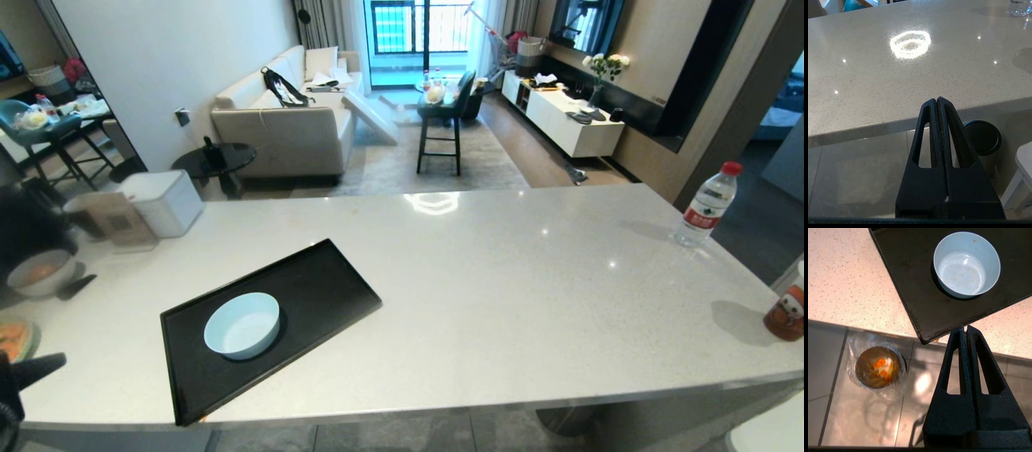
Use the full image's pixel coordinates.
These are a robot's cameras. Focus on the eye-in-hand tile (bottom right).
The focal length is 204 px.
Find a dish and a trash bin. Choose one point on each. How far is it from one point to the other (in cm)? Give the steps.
Dish: pixel (966, 264), depth ≈ 39.1 cm
Trash bin: pixel (878, 368), depth ≈ 89.0 cm
Offset in the image plane ≈ 43.1 cm
Depth offset = 89.0 − 39.1 = 49.9 cm
Straight-line distance = √(offset in the image plane² + depth offset²) = √(43.1² + 49.9²) = 65.9 cm
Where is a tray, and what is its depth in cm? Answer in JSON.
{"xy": [1028, 265], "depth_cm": 42.1}
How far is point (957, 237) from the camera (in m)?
0.358
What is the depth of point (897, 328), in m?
0.354
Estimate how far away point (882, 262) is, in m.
0.366
